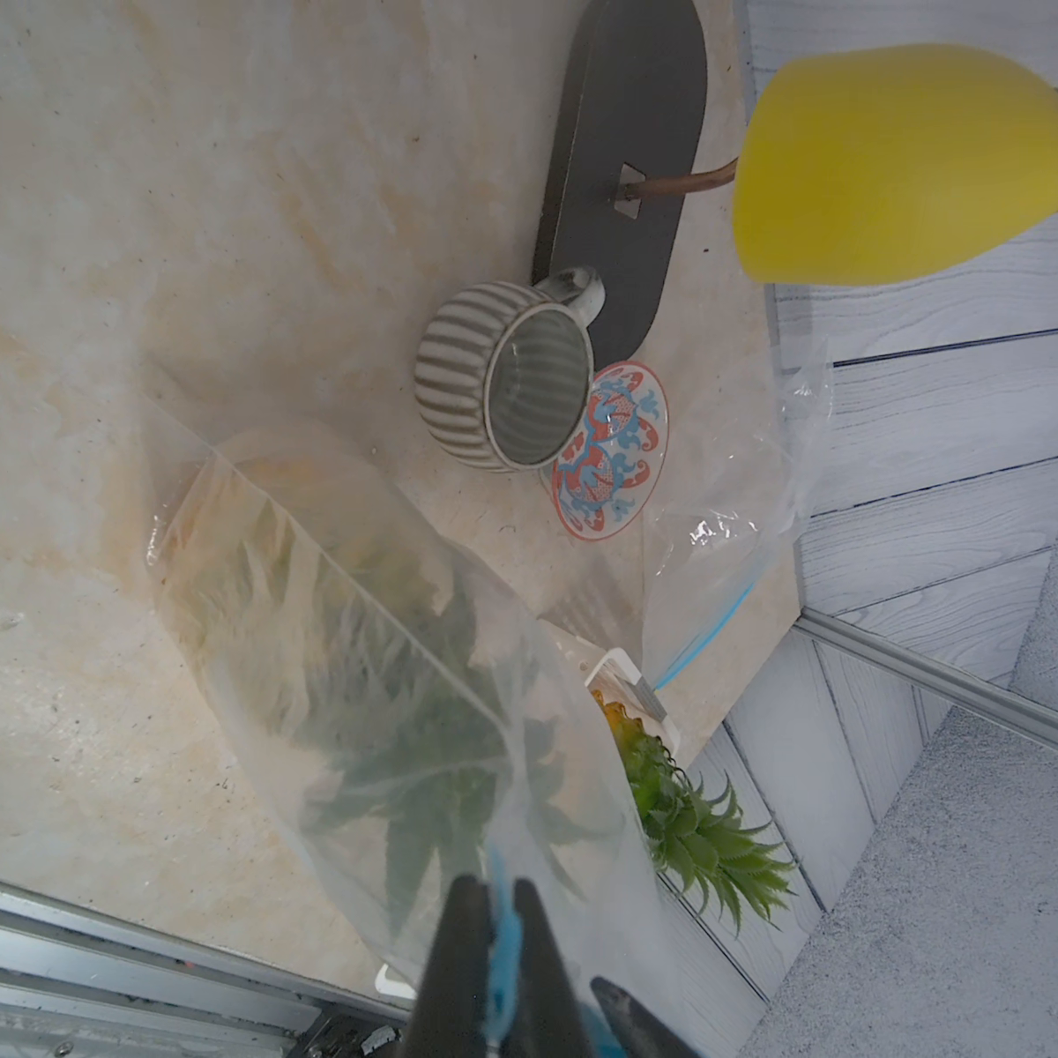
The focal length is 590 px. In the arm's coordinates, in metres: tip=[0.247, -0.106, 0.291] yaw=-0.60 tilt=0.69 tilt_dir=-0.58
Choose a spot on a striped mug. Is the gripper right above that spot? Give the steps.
Striped mug: at (504, 332)
Where the gripper would land: (115, 467)
Gap right in the picture ≈ 0.178 m
Gap up in the picture ≈ 0.052 m
Picture right, in the arm's axes = (cos(yaw), sin(yaw)) = (cos(-0.60), sin(-0.60)) = (0.825, -0.565)
Picture up, in the arm's axes = (-sin(yaw), cos(yaw)) = (0.565, 0.825)
Move = gap right · picture right + gap up · picture up = 0.178 · (0.825, -0.565) + 0.052 · (0.565, 0.825) = (0.176, -0.058) m
Target = tip + move = (0.247, -0.106) + (0.176, -0.058) = (0.423, -0.164) m
Length of the move = √(0.176² + (-0.058)²) = 0.185 m
Lined up (within 0.02 m)? 0.185 ≥ 0.02, so no
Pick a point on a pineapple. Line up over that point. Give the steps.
Pineapple: at (704, 846)
Where the gripper would land: (115, 467)
Gap right in the picture ≈ 0.294 m
Gap up in the picture ≈ -0.294 m
Picture right, in the arm's axes = (cos(yaw), sin(yaw)) = (cos(-0.60), sin(-0.60)) = (0.825, -0.565)
Picture up, in the arm's axes = (-sin(yaw), cos(yaw)) = (0.565, 0.825)
Move = gap right · picture right + gap up · picture up = 0.294 · (0.825, -0.565) + (-0.294) · (0.565, 0.825) = (0.076, -0.409) m
Target = tip + move = (0.247, -0.106) + (0.076, -0.409) = (0.323, -0.515) m
Length of the move = √(0.076² + (-0.409)²) = 0.416 m
Lined up before the move (within 0.02 m)? 0.416 ≥ 0.02, so no
